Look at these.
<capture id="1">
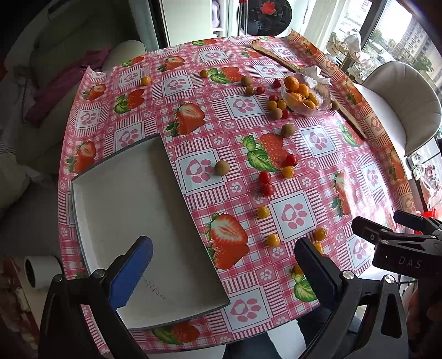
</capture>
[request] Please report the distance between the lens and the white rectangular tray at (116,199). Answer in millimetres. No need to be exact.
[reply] 265
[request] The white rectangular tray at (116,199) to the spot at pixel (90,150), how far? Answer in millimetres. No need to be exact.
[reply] 159
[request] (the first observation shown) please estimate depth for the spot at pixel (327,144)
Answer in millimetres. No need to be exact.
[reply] 314
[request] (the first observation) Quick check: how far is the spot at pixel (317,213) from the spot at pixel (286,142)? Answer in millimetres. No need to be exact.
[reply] 148
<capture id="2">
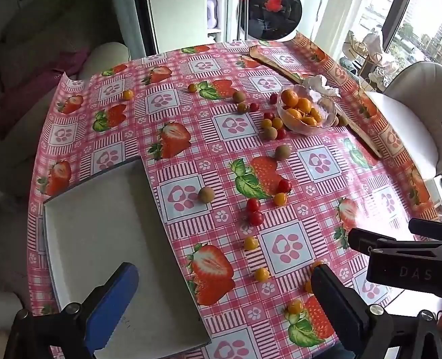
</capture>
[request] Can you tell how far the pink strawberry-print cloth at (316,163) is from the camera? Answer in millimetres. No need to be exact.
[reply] 362
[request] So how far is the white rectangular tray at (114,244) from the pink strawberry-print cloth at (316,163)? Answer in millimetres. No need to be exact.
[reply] 376
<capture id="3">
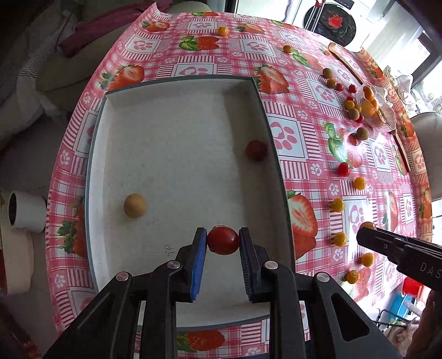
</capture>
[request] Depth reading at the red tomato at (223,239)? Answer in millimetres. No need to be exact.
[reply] 105
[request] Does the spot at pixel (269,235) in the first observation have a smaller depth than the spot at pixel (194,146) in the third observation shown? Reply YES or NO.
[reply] NO
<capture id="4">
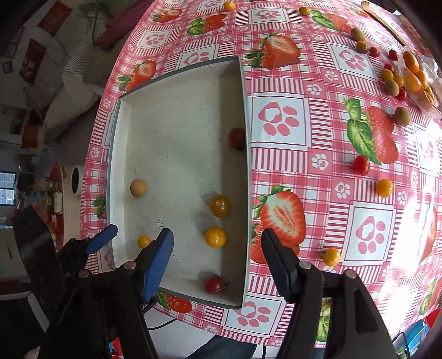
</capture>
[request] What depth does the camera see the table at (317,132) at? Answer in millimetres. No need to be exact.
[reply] 160
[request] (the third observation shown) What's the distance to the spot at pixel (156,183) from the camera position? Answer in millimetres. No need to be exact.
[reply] 184
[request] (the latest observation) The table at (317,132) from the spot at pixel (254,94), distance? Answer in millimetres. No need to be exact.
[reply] 92
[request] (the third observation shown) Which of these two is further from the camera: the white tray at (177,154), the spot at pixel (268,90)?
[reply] spot at pixel (268,90)
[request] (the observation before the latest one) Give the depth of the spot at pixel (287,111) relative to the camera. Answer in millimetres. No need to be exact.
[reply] 233
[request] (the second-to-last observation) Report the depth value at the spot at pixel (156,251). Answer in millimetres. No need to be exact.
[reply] 166
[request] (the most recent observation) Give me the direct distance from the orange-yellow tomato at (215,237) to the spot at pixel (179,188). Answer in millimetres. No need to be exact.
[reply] 78
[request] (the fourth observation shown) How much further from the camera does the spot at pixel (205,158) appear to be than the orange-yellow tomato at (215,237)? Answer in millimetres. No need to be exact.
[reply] 28
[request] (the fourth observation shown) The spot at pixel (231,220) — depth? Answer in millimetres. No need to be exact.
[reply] 187
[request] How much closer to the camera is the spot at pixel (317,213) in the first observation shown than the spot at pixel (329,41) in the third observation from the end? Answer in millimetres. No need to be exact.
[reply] 975
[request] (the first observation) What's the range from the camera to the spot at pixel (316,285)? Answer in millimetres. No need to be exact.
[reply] 75
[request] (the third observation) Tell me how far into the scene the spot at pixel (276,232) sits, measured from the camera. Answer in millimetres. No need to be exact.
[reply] 179
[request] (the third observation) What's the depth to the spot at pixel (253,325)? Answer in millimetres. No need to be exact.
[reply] 158
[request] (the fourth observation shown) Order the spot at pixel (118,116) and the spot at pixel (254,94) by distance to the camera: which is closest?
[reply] spot at pixel (254,94)
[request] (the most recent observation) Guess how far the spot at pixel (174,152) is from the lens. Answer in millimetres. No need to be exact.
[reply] 218
